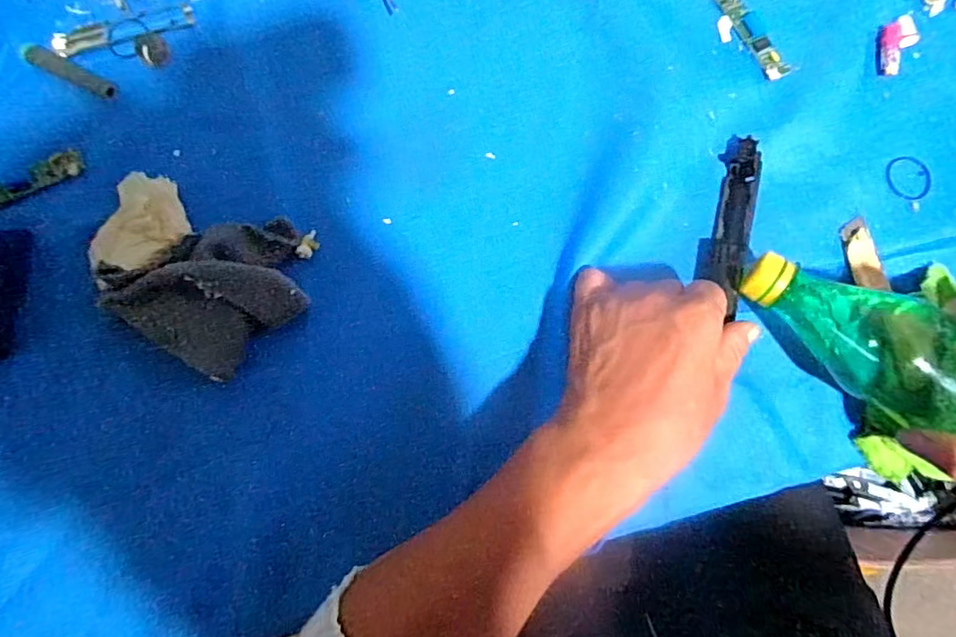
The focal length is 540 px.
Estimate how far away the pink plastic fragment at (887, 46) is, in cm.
37.0
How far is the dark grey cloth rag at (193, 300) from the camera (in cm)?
31.8
